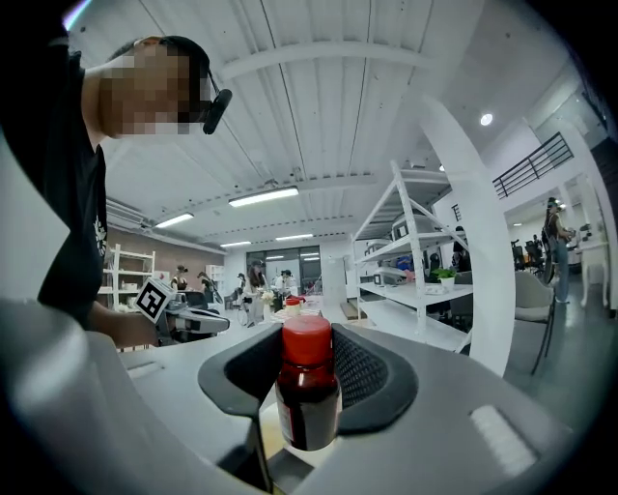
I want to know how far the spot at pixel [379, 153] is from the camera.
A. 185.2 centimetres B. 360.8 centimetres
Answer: A. 185.2 centimetres
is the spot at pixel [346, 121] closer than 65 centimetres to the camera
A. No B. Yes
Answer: A. No
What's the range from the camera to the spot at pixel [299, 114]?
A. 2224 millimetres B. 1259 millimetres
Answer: B. 1259 millimetres
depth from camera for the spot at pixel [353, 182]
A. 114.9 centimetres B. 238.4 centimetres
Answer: B. 238.4 centimetres
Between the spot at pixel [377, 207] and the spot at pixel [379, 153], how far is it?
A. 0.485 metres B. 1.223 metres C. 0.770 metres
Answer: B. 1.223 metres
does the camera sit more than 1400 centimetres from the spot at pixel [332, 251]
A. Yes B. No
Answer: B. No
